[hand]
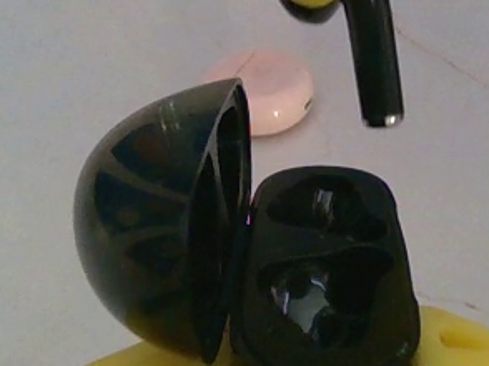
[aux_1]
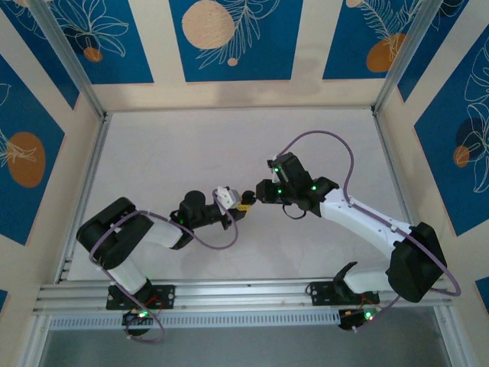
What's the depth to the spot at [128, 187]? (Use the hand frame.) Roughly 7 centimetres
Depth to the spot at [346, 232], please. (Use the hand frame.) Roughly 9 centimetres
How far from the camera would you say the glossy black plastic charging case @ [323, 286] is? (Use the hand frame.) Roughly 8 centimetres
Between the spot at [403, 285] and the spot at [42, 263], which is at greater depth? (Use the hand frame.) The spot at [42, 263]
